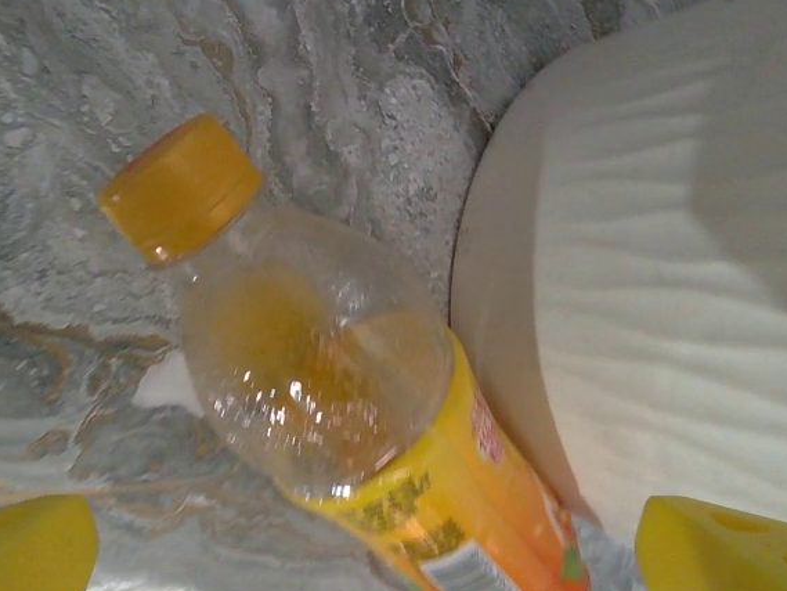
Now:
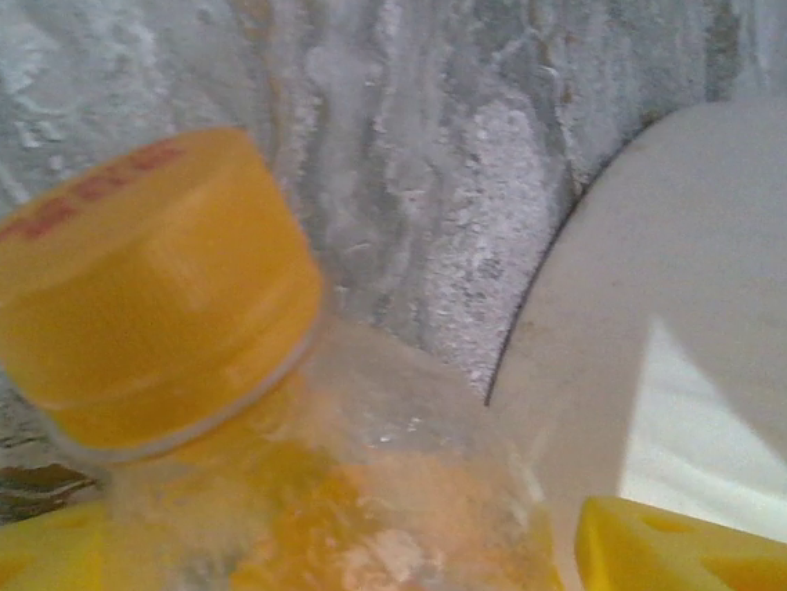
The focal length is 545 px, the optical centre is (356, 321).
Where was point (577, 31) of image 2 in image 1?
[453, 15]
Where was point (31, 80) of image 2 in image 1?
[111, 117]
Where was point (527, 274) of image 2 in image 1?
[459, 196]
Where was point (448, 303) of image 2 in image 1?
[397, 222]
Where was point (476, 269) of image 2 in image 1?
[413, 195]
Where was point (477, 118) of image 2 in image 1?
[387, 90]
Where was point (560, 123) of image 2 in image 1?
[458, 82]
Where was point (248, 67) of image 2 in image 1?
[223, 87]
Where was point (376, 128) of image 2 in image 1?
[313, 109]
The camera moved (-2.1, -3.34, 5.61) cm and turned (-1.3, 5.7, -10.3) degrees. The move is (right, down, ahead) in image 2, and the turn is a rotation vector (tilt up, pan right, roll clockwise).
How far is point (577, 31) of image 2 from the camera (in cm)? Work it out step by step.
Same point in image 1: (453, 15)
Lens distortion: small
Corrected for the turn = (453, 15) rotated by (1.3, -5.7, 10.3) degrees = (453, 22)
Parallax in x = 453 − 577 = -124 px
Pixels from centre = 453 − 356 = 97 px
Depth = (focal length × move right − pixels from centre × move ahead) / parallax = (545 × (-2.1) − 97 × 5.61) / (-124) = (-1144.5 − 544.17) / (-124) = -1688.67 / (-124) = 13.6 cm
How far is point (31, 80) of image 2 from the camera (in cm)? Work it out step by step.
Same point in image 1: (111, 117)
Lens distortion: small
Corrected for the turn = (111, 117) rotated by (1.3, -5.7, 10.3) degrees = (85, 44)
Parallax in x = 85 − 31 = 54 px
Pixels from centre = 85 − 356 = -271 px
Depth = (focal length × move right − pixels from centre × move ahead) / parallax = (545 × (-2.1) − (-271) × 5.61) / 54 = (-1144.5 − (-1520.31)) / 54 = 375.81 / 54 = 7.0 cm
